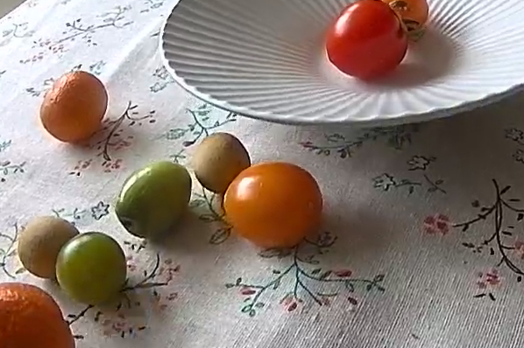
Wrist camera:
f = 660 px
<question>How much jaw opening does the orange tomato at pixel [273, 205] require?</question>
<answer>Roughly 0.035m.</answer>
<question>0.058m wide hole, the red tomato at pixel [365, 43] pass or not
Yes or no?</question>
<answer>Yes.</answer>
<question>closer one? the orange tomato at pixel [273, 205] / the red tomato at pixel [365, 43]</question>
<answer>The orange tomato.</answer>
